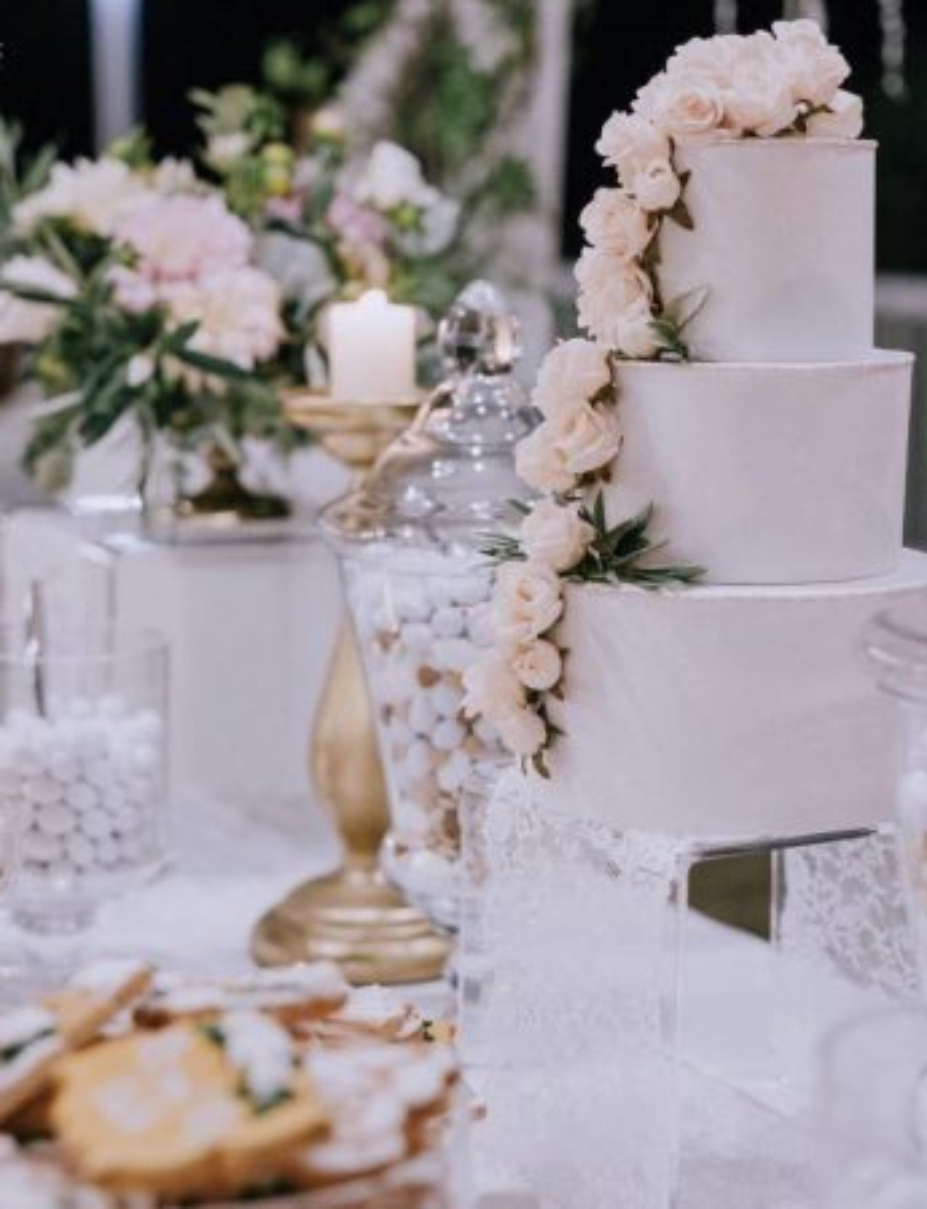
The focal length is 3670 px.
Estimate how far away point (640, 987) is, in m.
1.899
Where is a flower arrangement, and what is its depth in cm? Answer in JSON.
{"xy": [627, 331], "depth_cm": 192.3}
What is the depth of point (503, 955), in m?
1.996
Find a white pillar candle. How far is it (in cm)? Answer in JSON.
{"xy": [372, 350], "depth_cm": 236.4}
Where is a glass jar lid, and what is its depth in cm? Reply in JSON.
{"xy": [450, 444], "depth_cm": 224.6}
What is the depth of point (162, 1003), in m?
1.639
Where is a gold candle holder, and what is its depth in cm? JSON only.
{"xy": [350, 775], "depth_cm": 234.3}
